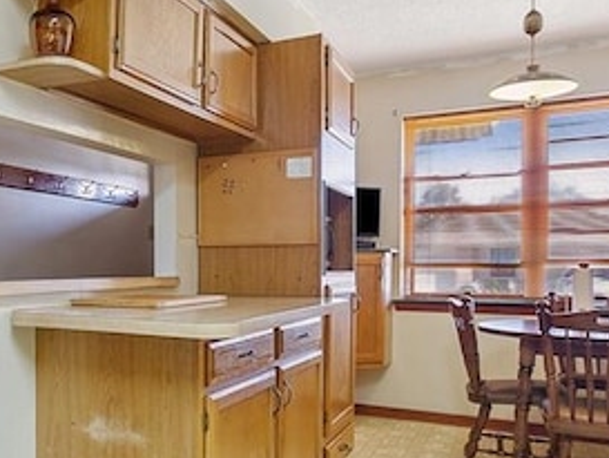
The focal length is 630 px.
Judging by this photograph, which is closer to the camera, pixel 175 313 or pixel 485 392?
pixel 175 313

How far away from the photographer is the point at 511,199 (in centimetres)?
493

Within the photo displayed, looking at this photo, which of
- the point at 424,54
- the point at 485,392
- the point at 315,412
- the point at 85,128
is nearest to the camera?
the point at 85,128

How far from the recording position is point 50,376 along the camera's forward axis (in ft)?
6.42

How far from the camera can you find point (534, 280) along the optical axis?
484 cm

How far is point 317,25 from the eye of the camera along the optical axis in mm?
4089

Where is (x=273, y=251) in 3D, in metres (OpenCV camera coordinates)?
(-0.17, 0.11, 3.14)

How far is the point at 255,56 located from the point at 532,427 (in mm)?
3059

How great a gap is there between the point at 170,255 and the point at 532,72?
211 centimetres

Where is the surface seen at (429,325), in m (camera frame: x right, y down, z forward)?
(0.84, 0.70, 4.87)

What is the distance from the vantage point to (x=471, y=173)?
502 centimetres

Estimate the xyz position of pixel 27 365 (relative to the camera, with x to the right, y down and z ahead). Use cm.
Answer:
(-92, 45, 194)

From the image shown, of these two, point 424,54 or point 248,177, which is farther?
point 424,54

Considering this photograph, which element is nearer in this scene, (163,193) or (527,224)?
(163,193)

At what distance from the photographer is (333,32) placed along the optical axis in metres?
4.31

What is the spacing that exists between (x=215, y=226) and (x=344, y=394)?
3.73ft

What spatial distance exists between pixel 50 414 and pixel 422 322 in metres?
3.37

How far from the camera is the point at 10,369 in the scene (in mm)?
1856

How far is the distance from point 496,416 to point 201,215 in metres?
2.66

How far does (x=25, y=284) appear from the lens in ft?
6.27

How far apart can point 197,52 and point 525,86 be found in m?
1.88

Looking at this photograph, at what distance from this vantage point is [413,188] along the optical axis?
16.8 ft

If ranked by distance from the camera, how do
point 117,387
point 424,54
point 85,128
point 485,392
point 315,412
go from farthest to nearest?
1. point 424,54
2. point 485,392
3. point 315,412
4. point 85,128
5. point 117,387
